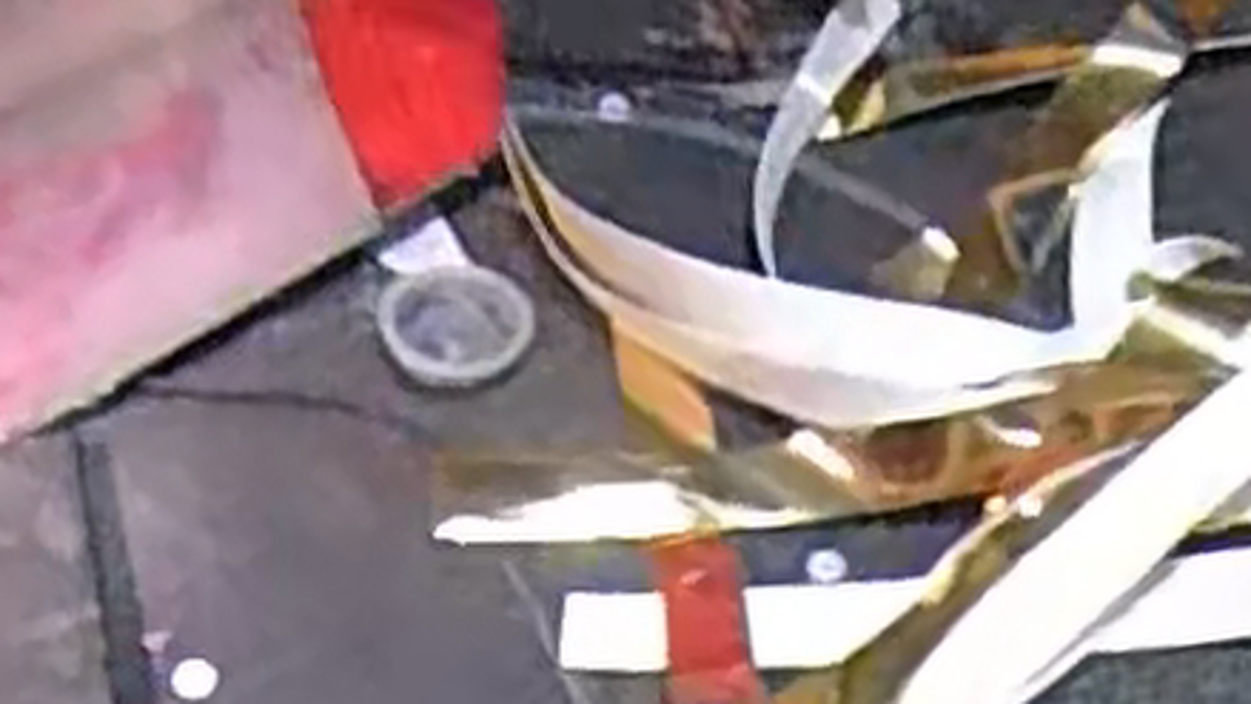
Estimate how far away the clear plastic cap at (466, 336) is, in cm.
69.2
